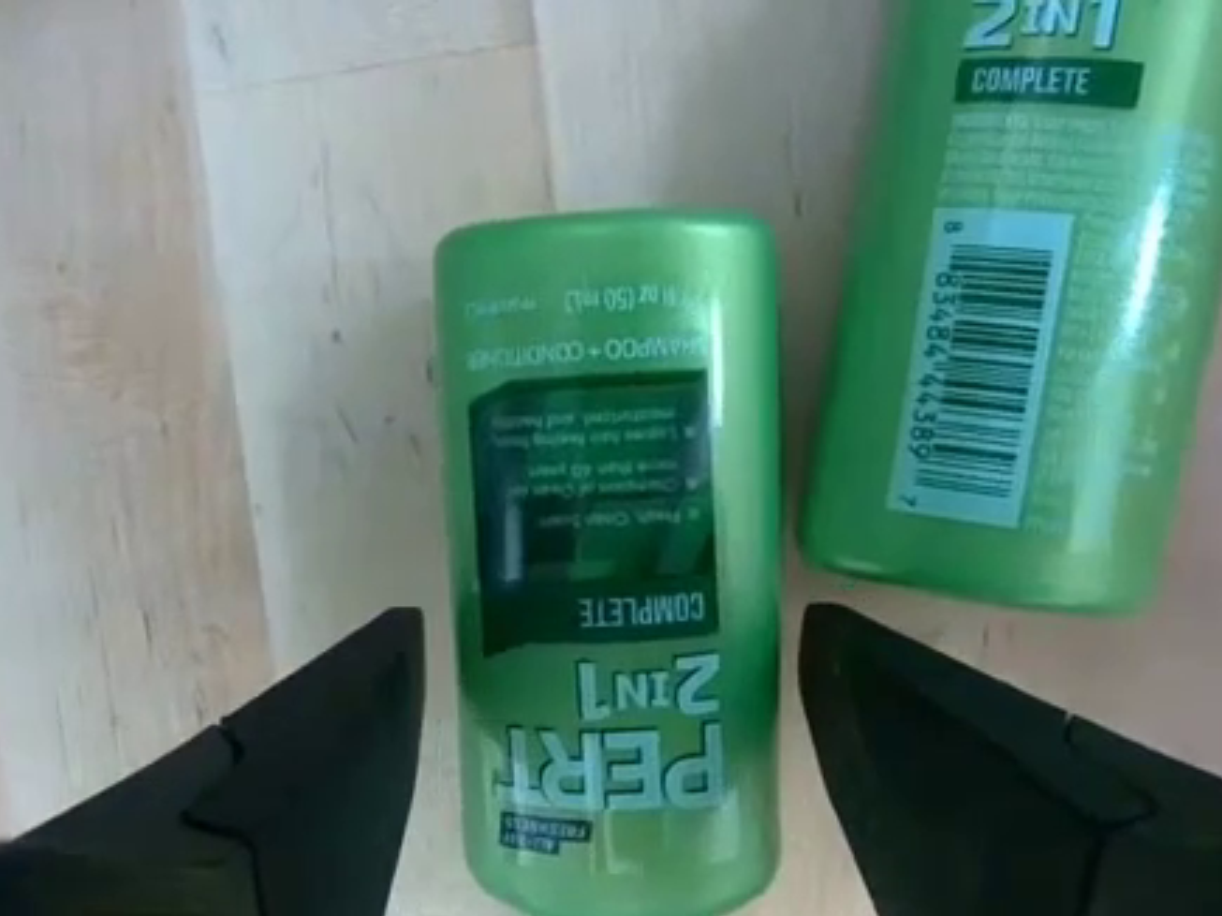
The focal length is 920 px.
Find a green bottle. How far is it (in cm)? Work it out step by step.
Pixel: (1071, 110)
Edges: (857, 245), (1215, 317)
Size in pixels = sqrt((1215 - 857)^2 + (317 - 245)^2) = 365 px
Actual size: about 3.6 cm
Depth = focal length * actual size / size in pixels = 920 * 3.6 / 365 = 9.1 cm
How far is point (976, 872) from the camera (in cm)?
7.2
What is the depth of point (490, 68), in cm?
11.6
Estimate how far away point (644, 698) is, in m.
0.09
